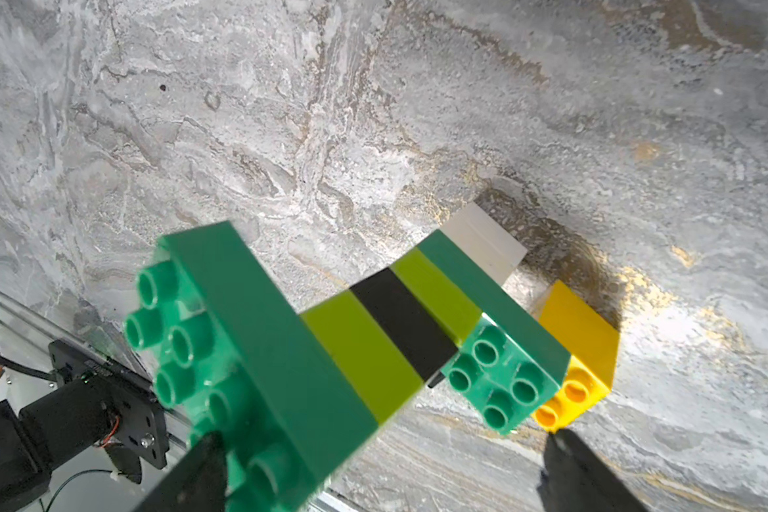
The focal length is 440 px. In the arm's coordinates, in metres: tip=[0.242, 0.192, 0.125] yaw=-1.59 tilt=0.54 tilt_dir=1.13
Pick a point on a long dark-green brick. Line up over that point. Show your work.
Long dark-green brick: at (259, 338)
Where the gripper would land: (475, 339)
Gap right in the picture: about -0.026 m
Gap up in the picture: about 0.027 m
Picture right, in the arm's axes = (cos(yaw), sin(yaw)) = (cos(-1.59), sin(-1.59)) = (-0.019, -1.000)
Picture up, in the arm's axes = (-sin(yaw), cos(yaw)) = (1.000, -0.019)
Move = gap right * picture right + gap up * picture up = -0.026 * (-0.019, -1.000) + 0.027 * (1.000, -0.019) = (0.027, 0.025) m
Goal = tip + move = (0.242, 0.192) + (0.027, 0.025) = (0.269, 0.217) m
Distance to move = sqrt(0.027^2 + 0.025^2) = 0.037 m
Lined up to begin with (within 0.02 m)? 0.037 >= 0.02, so no
